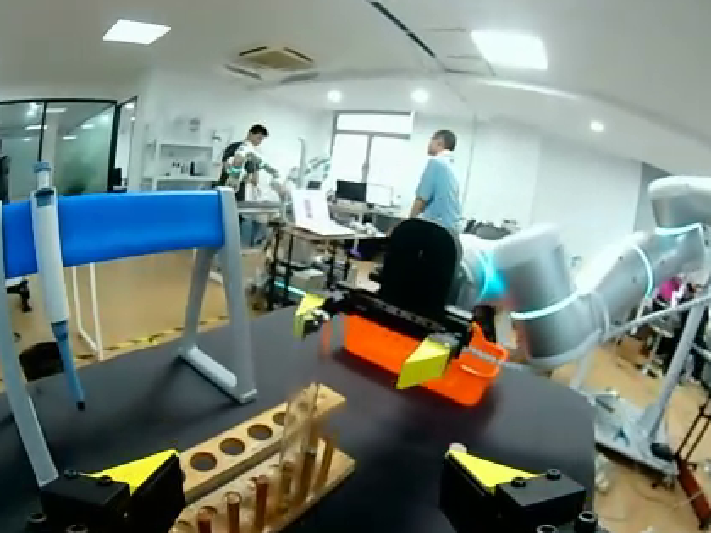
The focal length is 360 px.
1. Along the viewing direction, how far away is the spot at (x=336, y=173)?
Approx. 261.9 inches.
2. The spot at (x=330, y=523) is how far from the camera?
Approx. 10.8 inches.
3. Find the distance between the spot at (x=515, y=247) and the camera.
Approx. 17.0 inches.
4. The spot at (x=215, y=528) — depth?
Approx. 8.9 inches.
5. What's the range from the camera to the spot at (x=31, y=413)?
Approx. 8.1 inches.
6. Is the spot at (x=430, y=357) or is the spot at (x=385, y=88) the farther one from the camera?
The spot at (x=385, y=88).
